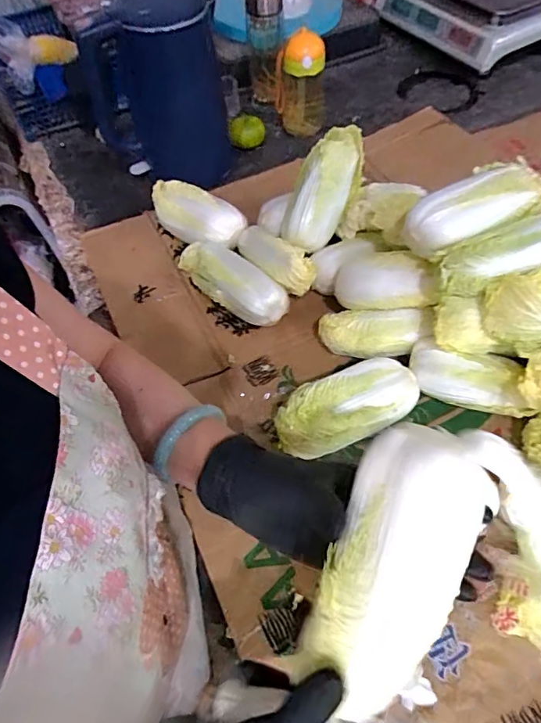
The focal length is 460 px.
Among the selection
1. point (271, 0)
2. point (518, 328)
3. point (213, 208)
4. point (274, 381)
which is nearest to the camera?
point (518, 328)

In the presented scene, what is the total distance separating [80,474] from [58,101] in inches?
34.37

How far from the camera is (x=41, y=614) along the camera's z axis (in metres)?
0.199

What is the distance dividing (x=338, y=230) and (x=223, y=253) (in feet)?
0.532

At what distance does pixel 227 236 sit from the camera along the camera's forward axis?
0.645 metres

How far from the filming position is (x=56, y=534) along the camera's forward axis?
218 mm

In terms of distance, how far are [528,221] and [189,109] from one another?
600 millimetres

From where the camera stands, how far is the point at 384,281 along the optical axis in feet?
1.738

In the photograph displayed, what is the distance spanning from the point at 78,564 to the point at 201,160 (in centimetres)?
76.9

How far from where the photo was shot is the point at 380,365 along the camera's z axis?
507 mm

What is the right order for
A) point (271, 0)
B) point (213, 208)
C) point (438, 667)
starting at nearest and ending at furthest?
1. point (438, 667)
2. point (213, 208)
3. point (271, 0)

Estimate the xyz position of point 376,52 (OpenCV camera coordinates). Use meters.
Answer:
(0.226, -0.658, 0.991)

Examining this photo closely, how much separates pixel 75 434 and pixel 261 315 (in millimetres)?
360

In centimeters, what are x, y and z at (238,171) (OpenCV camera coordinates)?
(-5.7, -33.2, 81.1)

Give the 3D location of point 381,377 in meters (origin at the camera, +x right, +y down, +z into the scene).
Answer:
(0.117, 0.017, 0.491)

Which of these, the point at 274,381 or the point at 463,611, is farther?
the point at 274,381

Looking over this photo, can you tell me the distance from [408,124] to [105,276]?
0.576 m

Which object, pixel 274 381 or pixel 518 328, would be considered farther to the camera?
pixel 274 381

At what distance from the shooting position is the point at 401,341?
1.780 feet

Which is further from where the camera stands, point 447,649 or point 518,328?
point 518,328

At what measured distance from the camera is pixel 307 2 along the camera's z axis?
0.980 meters

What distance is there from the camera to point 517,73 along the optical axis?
3.034 feet

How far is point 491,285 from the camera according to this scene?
1.485 ft
